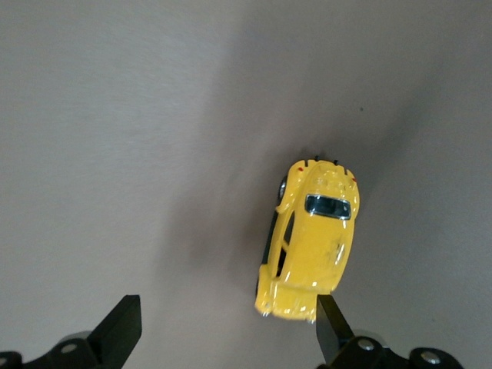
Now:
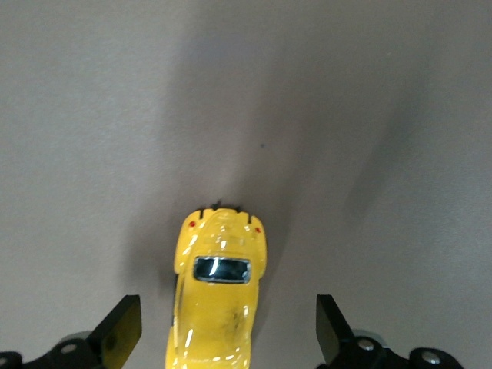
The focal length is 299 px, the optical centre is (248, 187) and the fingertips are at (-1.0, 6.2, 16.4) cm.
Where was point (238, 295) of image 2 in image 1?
[342, 229]
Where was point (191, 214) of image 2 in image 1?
[297, 162]
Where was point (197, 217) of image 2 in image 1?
[303, 165]
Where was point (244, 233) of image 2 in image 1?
[344, 181]
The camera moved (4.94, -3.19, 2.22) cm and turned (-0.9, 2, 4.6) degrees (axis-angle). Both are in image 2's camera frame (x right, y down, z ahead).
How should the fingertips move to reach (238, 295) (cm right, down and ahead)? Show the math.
Same point in image 1: (342, 229)
Lens distortion: small
Corrected for the turn = (342, 229) rotated by (0.9, -2, -4.6) degrees = (333, 217)
Parallax in x = 333 - 238 = 95 px
Pixels from centre = 333 - 248 = 85 px
Depth = (focal length * move right - pixels from centre * move ahead) / parallax = (299 * 4.94 - 85 * 2.22) / 95 = (1477.06 - 188.7) / 95 = 1288.36 / 95 = 13.6 cm
Right of the camera = (x - centre x) * depth / focal length = (238 - 248) * 13.6 / 299 = -0.5 cm
Down from the camera = (y - centre y) * depth / focal length = (295 - 187) * 13.6 / 299 = 4.9 cm
Offset = (right, down, depth) - fingertips = (-0.5, 4.9, 13.6) - (-1.0, 6.2, 16.4) = (0.5, -1.3, -2.8) cm
Between the fingers? maybe
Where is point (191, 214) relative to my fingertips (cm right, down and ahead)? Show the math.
Same point in image 1: (297, 162)
Lens distortion: small
Corrected for the turn = (297, 162) rotated by (0.9, -2, -4.6) degrees = (284, 154)
Parallax in x = 284 - 191 = 93 px
Pixels from centre = 284 - 248 = 36 px
Depth = (focal length * move right - pixels from centre * move ahead) / parallax = (299 * 4.94 - 36 * 2.22) / 93 = (1477.06 - 79.92) / 93 = 1397.14 / 93 = 15.0 cm
Right of the camera = (x - centre x) * depth / focal length = (191 - 248) * 15.0 / 299 = -2.9 cm
Down from the camera = (y - centre y) * depth / focal length = (214 - 187) * 15.0 / 299 = 1.4 cm
Offset = (right, down, depth) - fingertips = (-2.9, 1.4, 15.0) - (-1.0, 6.2, 16.4) = (-1.9, -4.8, -1.4) cm
Between the fingers? no
